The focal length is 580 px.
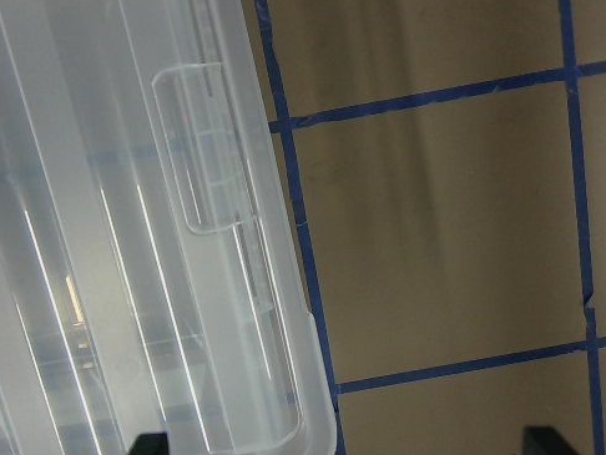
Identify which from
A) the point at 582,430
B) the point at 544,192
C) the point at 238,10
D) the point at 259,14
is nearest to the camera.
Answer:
the point at 238,10

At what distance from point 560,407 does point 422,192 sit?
240 millimetres

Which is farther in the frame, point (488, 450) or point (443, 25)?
point (488, 450)

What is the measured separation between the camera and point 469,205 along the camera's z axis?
0.492m

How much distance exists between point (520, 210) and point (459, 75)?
0.410 ft

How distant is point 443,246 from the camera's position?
0.498 meters

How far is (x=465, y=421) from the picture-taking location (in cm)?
53.0

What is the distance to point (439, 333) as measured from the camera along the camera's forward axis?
0.513 metres

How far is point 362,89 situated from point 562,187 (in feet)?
0.622

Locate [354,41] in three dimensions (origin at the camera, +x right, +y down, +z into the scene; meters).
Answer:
(0.041, -0.148, 0.465)

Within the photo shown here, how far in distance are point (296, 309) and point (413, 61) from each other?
24.3 centimetres

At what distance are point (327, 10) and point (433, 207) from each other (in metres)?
0.182

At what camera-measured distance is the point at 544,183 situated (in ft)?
1.608

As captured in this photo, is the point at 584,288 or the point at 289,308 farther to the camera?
the point at 584,288

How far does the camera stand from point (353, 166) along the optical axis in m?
0.483

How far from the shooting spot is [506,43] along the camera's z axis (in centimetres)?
46.8

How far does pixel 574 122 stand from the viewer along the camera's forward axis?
1.579 feet

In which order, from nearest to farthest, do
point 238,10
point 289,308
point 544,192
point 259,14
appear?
point 238,10
point 289,308
point 259,14
point 544,192

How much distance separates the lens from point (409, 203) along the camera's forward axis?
490mm

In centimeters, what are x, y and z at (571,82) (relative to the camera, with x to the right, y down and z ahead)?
(21.9, -11.8, 47.5)

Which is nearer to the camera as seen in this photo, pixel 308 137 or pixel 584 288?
pixel 308 137

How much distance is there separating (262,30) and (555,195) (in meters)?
0.279

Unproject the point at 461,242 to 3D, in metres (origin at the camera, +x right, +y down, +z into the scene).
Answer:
(0.136, 0.013, 0.498)
